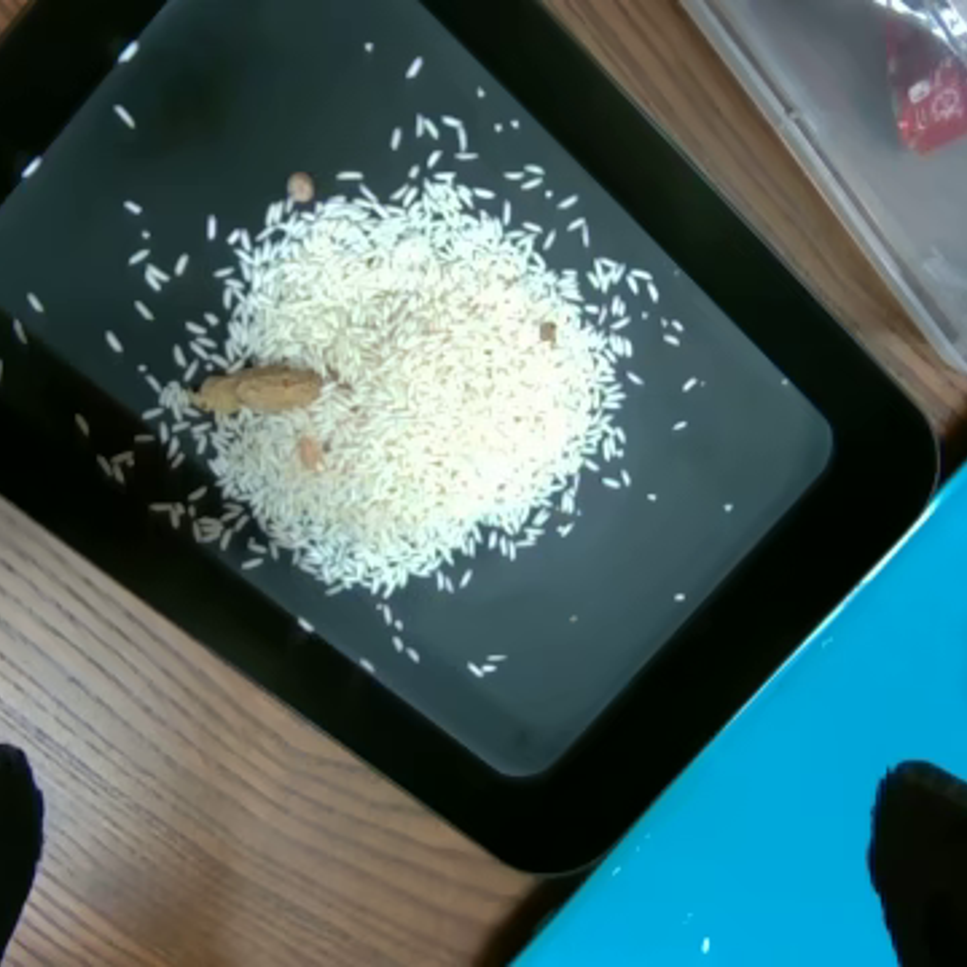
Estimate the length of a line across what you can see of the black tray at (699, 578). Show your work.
Real size ≈ 18.6 cm
Opposite edges: (178, 619), (613, 90)
Size in the image = sqrt((613 - 178)^2 + (619 - 90)^2) = 685 px
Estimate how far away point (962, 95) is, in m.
0.224
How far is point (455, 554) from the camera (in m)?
0.284
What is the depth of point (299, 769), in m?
0.296
